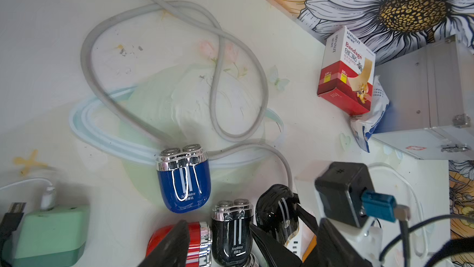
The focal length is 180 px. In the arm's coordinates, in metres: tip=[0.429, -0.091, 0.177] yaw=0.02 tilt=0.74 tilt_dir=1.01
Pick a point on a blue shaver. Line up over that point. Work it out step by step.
Blue shaver: at (184, 179)
Going straight down, the gripper lands at: (203, 187)
Error right in the image ≈ -0.022 m
Error up in the image ≈ 0.009 m
Image right, in the arm's axes = (cos(yaw), sin(yaw)) = (cos(0.02), sin(0.02)) = (1.000, 0.020)
Image up, in the arm's axes = (-sin(yaw), cos(yaw)) = (-0.020, 1.000)
Move = error right * image right + error up * image up = -0.022 * (1.000, 0.020) + 0.009 * (-0.020, 1.000) = (-0.022, 0.009) m
Goal = tip + move = (0.429, -0.091) + (-0.022, 0.009) = (0.407, -0.082) m
Distance to move = sqrt((-0.022)^2 + 0.009^2) = 0.024 m
Lined up to begin with (within 0.02 m)? 0.024 >= 0.02, so no
